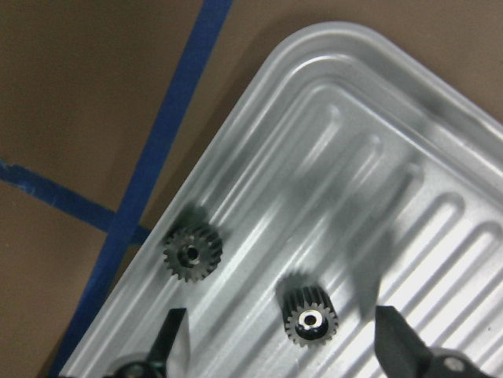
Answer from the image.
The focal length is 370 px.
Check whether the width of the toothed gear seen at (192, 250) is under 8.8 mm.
no

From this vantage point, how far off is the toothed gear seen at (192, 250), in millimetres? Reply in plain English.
The distance from the camera to the toothed gear seen at (192, 250) is 143 mm.

